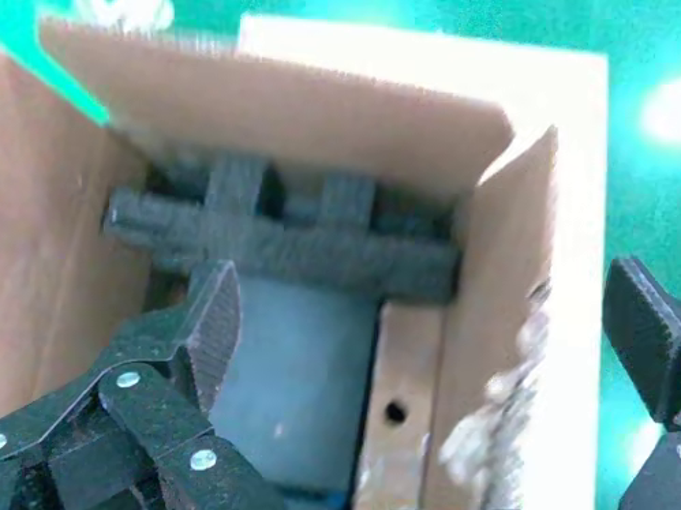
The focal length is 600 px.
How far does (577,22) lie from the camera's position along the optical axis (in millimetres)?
465

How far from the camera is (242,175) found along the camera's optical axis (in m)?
0.367

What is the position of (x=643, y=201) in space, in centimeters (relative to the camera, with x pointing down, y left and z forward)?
(-4.3, -24.1, 45.5)

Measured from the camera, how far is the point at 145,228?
363 millimetres

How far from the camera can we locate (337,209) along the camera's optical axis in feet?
1.178

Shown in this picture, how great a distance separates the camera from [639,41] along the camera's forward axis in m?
0.462

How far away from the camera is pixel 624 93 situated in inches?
18.11

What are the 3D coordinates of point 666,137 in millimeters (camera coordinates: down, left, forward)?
(-95, -263, 457)

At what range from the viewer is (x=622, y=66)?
0.461 m

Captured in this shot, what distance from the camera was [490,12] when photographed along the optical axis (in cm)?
46.8

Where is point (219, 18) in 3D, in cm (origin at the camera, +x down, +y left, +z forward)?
(-18.7, 9.5, 47.3)

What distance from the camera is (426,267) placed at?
0.353 meters
